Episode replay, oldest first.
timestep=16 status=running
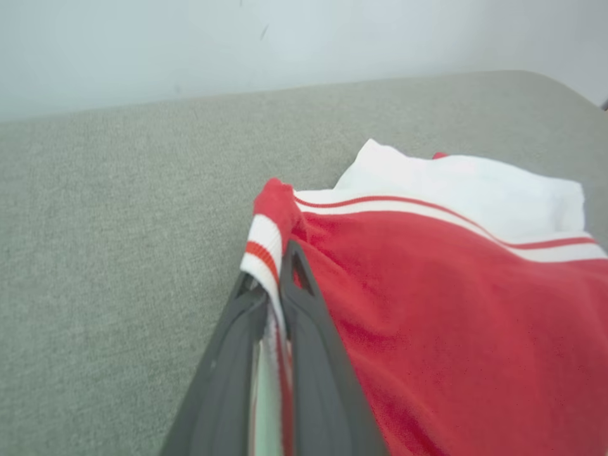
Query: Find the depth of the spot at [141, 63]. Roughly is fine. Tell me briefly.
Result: It's about 358 mm away.
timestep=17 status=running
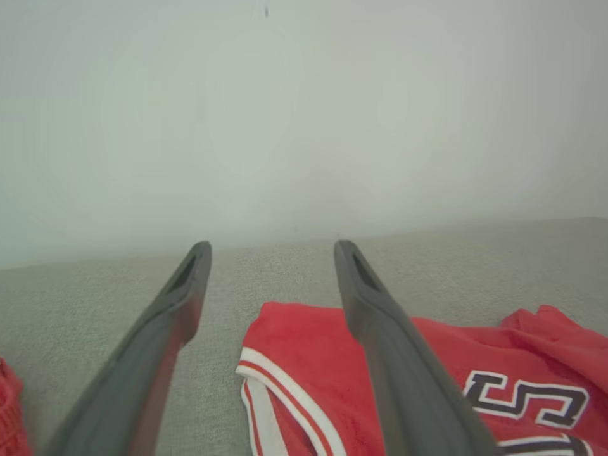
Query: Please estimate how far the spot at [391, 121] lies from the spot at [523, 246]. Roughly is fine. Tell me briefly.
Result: They're about 263 mm apart.
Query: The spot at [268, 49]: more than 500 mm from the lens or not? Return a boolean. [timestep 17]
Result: False
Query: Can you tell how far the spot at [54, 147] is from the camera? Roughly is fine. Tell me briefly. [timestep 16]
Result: Around 200 mm.
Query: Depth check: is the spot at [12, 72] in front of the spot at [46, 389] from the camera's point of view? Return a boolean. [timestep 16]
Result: False
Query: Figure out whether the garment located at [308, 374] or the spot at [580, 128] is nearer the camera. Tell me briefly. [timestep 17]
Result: It looks like the garment located at [308, 374] is nearer.
